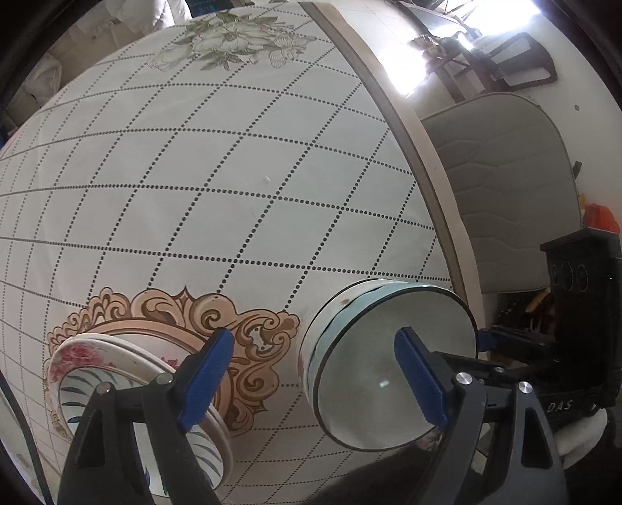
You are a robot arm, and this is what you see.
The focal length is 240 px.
Query: How much extra distance from the camera does the surface at <447, 99> have compared with the surface at <436, 275> (cm)?
Result: 97.6 cm.
Query: Find which of the surface at <219, 417> and the surface at <469, 321> lies farther from the camera.
Result: The surface at <219, 417>.
Query: i need the depth for the surface at <246, 246>
Give it in cm.
Result: 18.9 cm.
Query: The surface at <469, 321> is how far from the surface at <436, 275> (cm)?
Result: 13.7 cm.
Query: Estimate the camera's range to the surface at <196, 201>. Give it in cm.
Result: 17.5 cm.
Query: What distance is the surface at <164, 183> from the camera at (cm)?
Result: 16.5 cm.
Query: How far is it from the surface at <196, 201> over to the surface at <246, 246> (cm)?
Result: 5.7 cm.
Query: Now find how far the surface at <447, 99> is from the surface at <164, 183>. Give it in cm.
Result: 191.3 cm.
